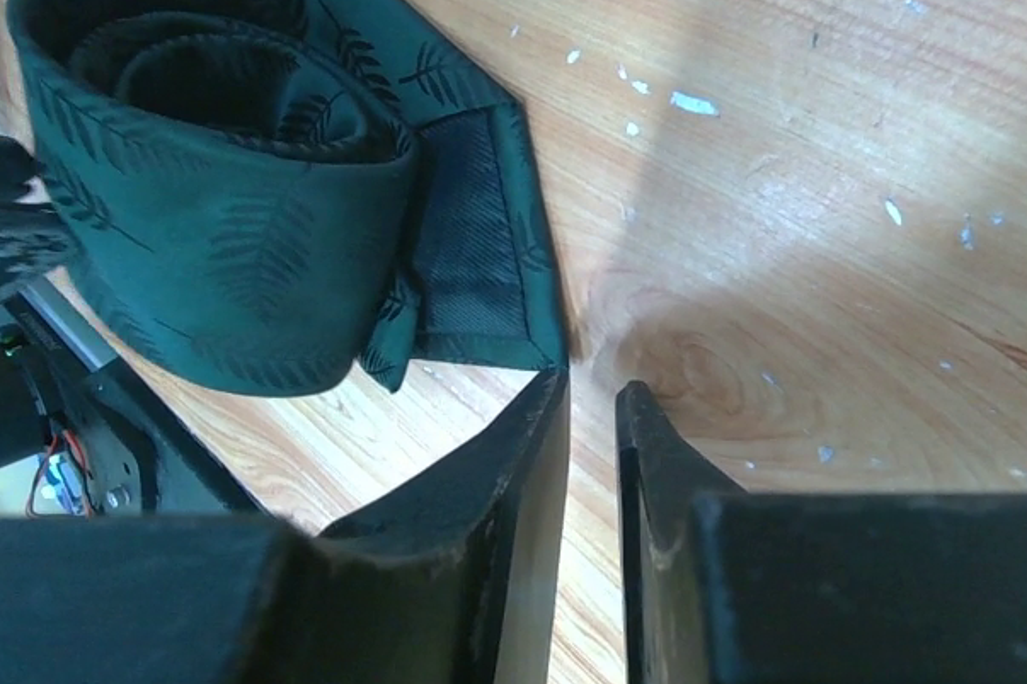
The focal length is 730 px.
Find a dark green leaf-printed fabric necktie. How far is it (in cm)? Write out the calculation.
Position in the image: (283, 147)
Opposite edges: (54, 201), (516, 103)
Size in pixels = √((516 − 54)² + (201 − 103)²) = 472 px
Real size ≈ 8.8 cm
Depth = focal length × real size ÷ size in pixels = 730 × 8.8 ÷ 472 = 13.6 cm
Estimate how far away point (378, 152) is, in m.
0.152
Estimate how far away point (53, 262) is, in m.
0.148
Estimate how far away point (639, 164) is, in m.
0.135
